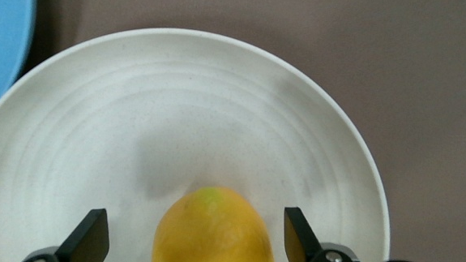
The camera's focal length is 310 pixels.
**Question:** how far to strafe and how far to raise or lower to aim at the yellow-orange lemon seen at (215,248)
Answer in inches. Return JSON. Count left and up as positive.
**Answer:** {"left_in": -0.4, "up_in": -0.1}

